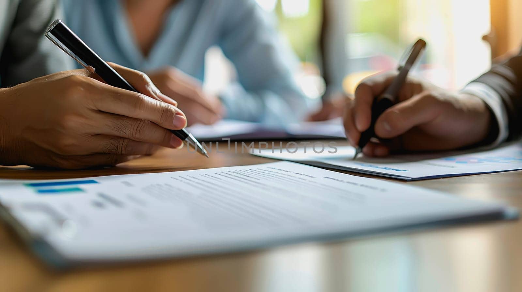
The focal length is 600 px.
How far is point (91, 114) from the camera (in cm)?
37.4
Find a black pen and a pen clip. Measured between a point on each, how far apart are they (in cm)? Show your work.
Black pen: pixel (103, 69), depth ~ 38.5 cm
Pen clip: pixel (66, 50), depth ~ 37.8 cm
Difference in the image plane ~ 2.4 cm
Depth difference = 38.5 - 37.8 = 0.7 cm
Total distance = sqrt(difference in the image plane**2 + depth difference**2) = sqrt(2.4**2 + 0.7**2) = 2.5 cm
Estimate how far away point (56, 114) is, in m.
0.371
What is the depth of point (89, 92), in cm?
36.8
